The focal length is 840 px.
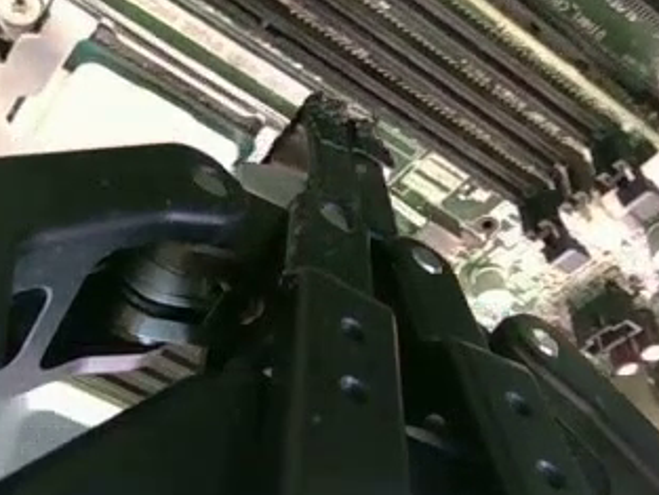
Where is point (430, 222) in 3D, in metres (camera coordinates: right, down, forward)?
(0.023, -0.006, 0.195)

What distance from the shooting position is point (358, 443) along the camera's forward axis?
0.076 m

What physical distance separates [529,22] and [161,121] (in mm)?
76

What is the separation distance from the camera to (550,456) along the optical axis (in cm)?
8.8

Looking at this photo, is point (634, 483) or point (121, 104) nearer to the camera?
point (634, 483)

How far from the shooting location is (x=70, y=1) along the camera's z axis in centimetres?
15.5

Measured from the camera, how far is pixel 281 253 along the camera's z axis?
11.4 cm

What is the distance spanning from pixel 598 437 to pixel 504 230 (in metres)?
0.097

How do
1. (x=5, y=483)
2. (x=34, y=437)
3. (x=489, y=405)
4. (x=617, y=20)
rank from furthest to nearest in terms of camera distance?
1. (x=34, y=437)
2. (x=617, y=20)
3. (x=489, y=405)
4. (x=5, y=483)

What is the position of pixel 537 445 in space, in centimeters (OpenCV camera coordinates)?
(2.1, 2.0, 8.8)

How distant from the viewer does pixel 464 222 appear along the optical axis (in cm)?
19.8

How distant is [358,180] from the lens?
0.138m

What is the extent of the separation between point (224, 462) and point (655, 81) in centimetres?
13.2

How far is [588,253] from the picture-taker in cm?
17.9

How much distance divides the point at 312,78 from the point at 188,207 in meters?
0.078

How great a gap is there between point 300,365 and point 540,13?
0.106 meters

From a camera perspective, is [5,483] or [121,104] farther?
[121,104]

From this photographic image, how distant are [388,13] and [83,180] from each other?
8.5cm

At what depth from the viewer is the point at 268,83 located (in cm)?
17.1

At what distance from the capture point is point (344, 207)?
0.127 meters

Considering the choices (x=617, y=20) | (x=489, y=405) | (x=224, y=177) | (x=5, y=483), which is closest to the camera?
(x=5, y=483)

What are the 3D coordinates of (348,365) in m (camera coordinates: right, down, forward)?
(0.002, 0.012, 0.086)

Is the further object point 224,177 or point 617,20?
point 617,20
